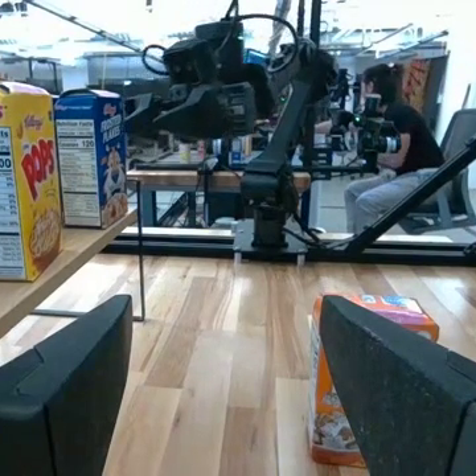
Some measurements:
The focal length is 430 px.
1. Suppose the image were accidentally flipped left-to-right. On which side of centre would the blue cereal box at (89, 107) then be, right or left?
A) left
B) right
B
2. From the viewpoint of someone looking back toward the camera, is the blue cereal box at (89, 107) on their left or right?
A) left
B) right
B
